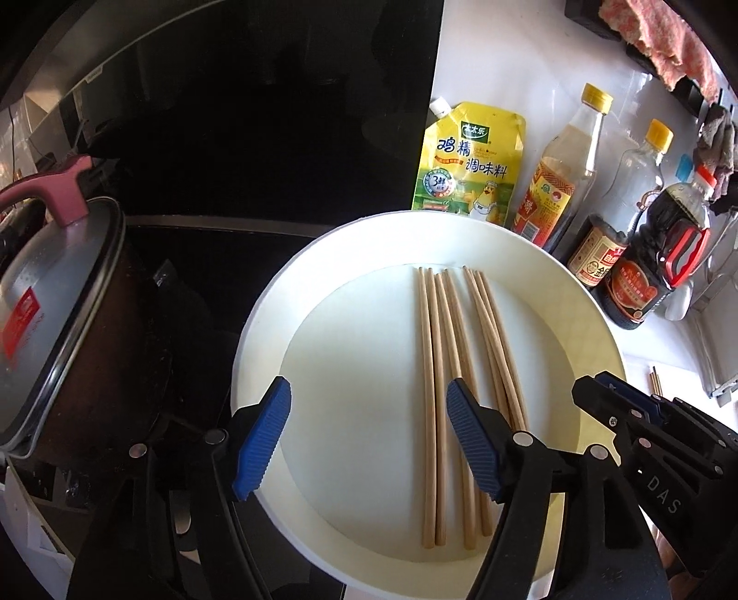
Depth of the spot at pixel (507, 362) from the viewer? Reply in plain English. It's roughly 21.5 cm from the lens.
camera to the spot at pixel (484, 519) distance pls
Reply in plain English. Approximately 14.3 cm.
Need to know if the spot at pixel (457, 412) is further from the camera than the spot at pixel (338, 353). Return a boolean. false
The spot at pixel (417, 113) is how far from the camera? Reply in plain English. The spot at pixel (417, 113) sits about 20.3 cm away.
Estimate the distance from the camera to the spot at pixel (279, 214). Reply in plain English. It's roughly 31.9 cm from the lens.
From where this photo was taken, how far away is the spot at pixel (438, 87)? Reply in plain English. Somewhere near 23.6 cm.
